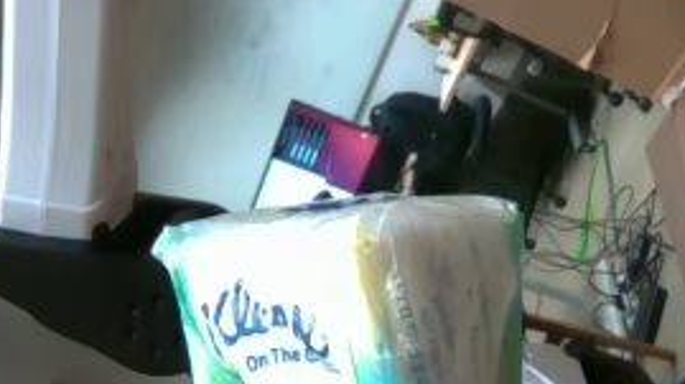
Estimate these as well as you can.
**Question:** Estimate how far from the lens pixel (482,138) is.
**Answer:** 3.82 m

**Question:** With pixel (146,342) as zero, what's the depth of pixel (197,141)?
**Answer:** 3.59 m

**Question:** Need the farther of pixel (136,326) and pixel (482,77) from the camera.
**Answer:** pixel (482,77)

